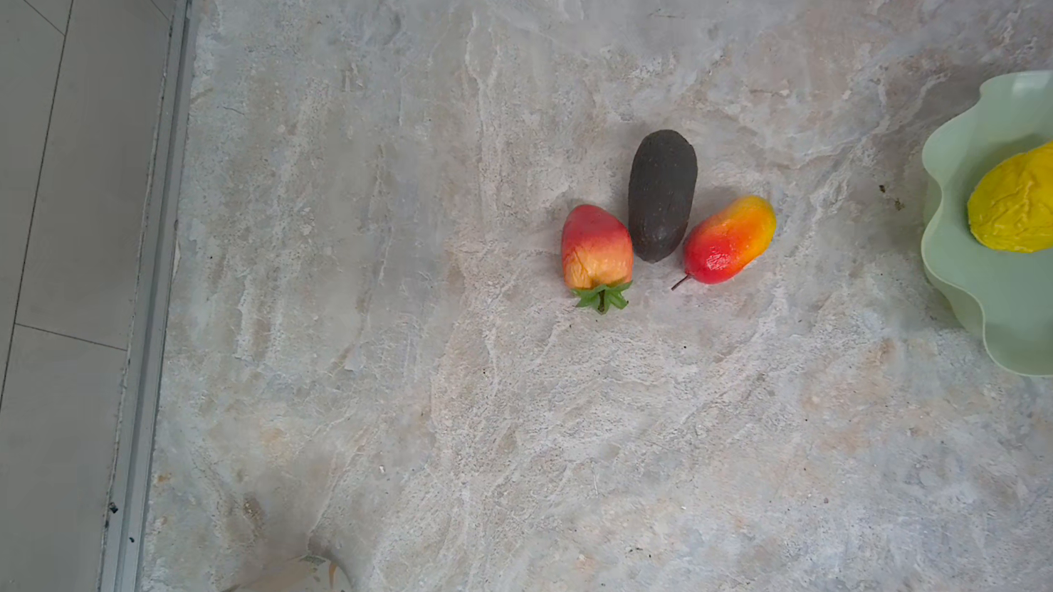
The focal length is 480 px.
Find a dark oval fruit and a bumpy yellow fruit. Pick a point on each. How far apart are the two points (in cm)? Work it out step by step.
Dark oval fruit: pixel (662, 186), depth ≈ 35.3 cm
Bumpy yellow fruit: pixel (1032, 210), depth ≈ 35.4 cm
Difference across the image ≈ 27.4 cm
Depth difference = 35.4 - 35.3 = 0.1 cm
Straight-line distance = √(difference across the image² + depth difference²) = √(27.4² + 0.1²) = 27.4 cm
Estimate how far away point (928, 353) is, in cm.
37.0
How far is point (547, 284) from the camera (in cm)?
37.0
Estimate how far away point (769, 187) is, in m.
0.390
